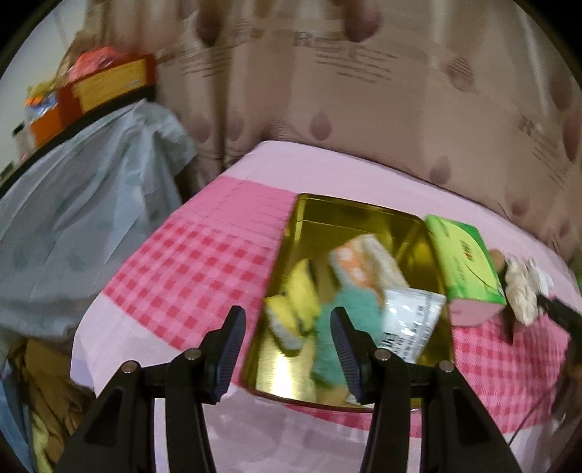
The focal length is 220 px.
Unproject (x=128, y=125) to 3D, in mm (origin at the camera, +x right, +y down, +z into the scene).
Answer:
(-473, -374, 464)

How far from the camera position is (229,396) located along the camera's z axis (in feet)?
0.529

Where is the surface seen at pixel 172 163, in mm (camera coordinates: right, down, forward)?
(-433, -329, 719)

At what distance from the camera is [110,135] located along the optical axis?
0.436 metres

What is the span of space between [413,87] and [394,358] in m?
0.488

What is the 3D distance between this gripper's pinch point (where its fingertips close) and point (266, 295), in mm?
53

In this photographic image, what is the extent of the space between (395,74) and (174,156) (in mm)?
753

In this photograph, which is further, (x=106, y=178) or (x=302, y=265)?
(x=106, y=178)

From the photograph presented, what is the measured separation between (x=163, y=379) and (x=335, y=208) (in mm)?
270

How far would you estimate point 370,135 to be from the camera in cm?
42.5

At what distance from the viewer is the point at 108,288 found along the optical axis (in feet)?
0.728

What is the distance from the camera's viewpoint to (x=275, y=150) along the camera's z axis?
489 mm

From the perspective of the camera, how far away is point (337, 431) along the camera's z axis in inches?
5.54

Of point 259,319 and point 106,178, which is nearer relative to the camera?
point 259,319

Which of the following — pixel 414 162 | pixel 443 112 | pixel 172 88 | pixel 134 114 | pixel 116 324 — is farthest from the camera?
pixel 172 88

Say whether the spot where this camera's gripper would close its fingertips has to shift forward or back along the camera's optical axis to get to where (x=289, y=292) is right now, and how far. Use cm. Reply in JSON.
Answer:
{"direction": "forward", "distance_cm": 5.1}

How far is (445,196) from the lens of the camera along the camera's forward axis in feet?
1.306

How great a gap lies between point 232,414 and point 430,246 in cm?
27.5

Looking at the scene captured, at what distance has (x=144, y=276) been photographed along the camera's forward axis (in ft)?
0.788

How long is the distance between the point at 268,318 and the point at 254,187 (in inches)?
10.33

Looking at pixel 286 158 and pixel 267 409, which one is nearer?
pixel 267 409

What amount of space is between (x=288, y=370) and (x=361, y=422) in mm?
85

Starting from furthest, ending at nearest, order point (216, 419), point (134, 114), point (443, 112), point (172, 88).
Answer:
1. point (172, 88)
2. point (134, 114)
3. point (443, 112)
4. point (216, 419)

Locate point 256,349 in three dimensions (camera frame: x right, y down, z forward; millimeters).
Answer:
(-23, 76, 159)

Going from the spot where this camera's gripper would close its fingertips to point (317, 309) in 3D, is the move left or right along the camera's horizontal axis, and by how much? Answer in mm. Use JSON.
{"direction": "right", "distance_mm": 28}

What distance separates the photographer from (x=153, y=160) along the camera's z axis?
57.4 centimetres

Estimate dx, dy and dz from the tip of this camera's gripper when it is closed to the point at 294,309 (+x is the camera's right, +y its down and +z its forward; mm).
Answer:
(7, 12, 44)
